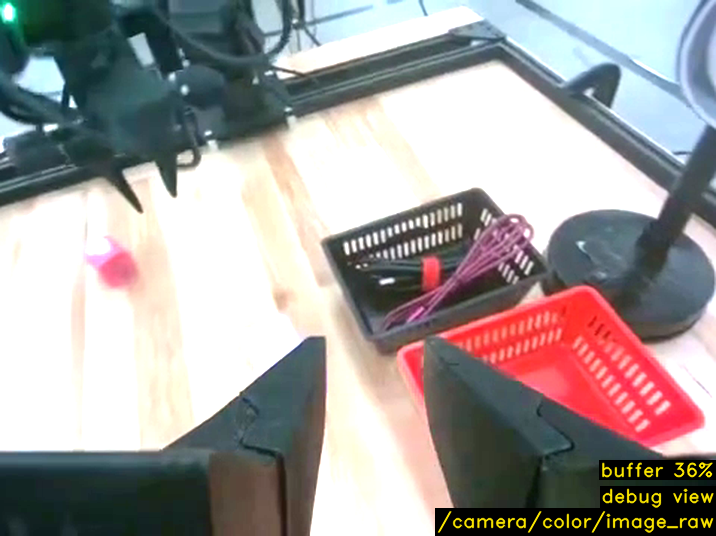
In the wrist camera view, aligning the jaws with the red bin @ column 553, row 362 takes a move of 6.4 in right and 5.6 in down.
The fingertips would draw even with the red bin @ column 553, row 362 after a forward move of 9.1 in.
